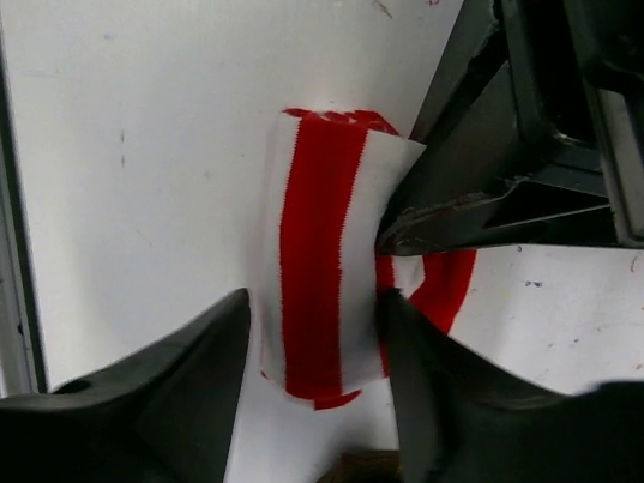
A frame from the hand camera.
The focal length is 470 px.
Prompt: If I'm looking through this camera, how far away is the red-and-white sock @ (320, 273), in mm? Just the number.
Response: 131

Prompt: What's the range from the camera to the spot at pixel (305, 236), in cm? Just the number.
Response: 12.9

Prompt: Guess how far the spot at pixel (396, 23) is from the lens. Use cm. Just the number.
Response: 13.7

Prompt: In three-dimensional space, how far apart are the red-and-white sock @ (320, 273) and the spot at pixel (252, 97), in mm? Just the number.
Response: 59

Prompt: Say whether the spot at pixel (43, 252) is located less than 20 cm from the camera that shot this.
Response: yes

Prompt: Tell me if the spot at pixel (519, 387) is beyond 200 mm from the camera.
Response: no

